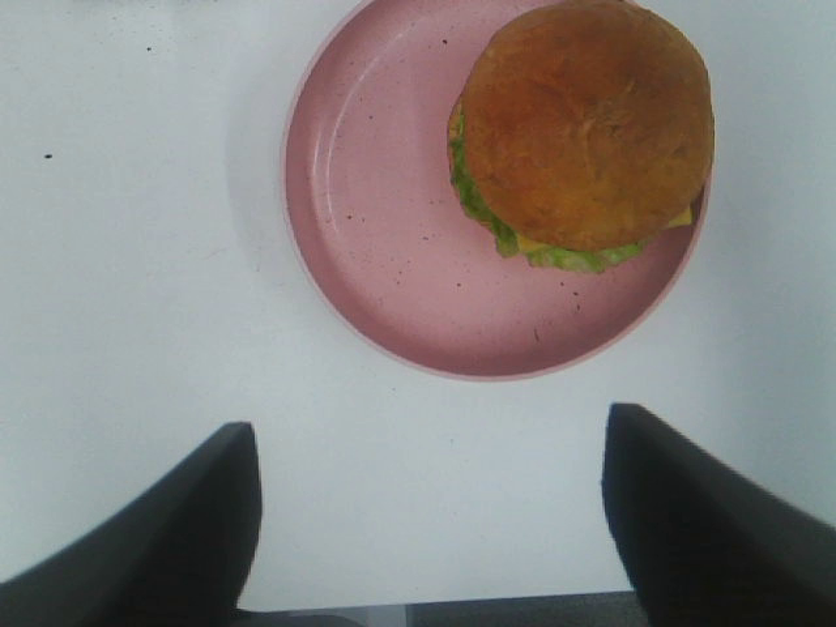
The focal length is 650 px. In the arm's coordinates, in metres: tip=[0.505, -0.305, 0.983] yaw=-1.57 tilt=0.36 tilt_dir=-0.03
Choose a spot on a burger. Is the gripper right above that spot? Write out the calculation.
Burger: pixel (581, 131)
Spot straight below the gripper: (404, 347)
Error right in the image ≈ 0.064 m
Error up in the image ≈ 0.090 m
Image right, in the arm's axes = (cos(yaw), sin(yaw)) = (cos(-1.57), sin(-1.57)) = (0.001, -1.000)
Image up, in the arm's axes = (-sin(yaw), cos(yaw)) = (1.000, 0.001)
Move = error right × image right + error up × image up = 0.064 × (0.001, -1.000) + 0.090 × (1.000, 0.001) = (0.090, -0.064) m
New position = tip + move = (0.505, -0.305) + (0.090, -0.064) = (0.595, -0.369) m
Length of the move = √(0.090² + (-0.064)²) = 0.110 m
Lined up (within 0.02 m)? 0.110 ≥ 0.02, so no
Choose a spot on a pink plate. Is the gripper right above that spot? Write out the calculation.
Pink plate: pixel (379, 237)
Spot straight below the gripper: (404, 347)
Error right in the image ≈ -0.014 m
Error up in the image ≈ 0.058 m
Image right, in the arm's axes = (cos(yaw), sin(yaw)) = (cos(-1.57), sin(-1.57)) = (0.001, -1.000)
Image up, in the arm's axes = (-sin(yaw), cos(yaw)) = (1.000, 0.001)
Move = error right × image right + error up × image up = -0.014 × (0.001, -1.000) + 0.058 × (1.000, 0.001) = (0.058, 0.014) m
New position = tip + move = (0.505, -0.305) + (0.058, 0.014) = (0.563, -0.291) m
Length of the move = √(0.058² + 0.014²) = 0.060 m
Lined up (within 0.02 m)? 0.060 ≥ 0.02, so no
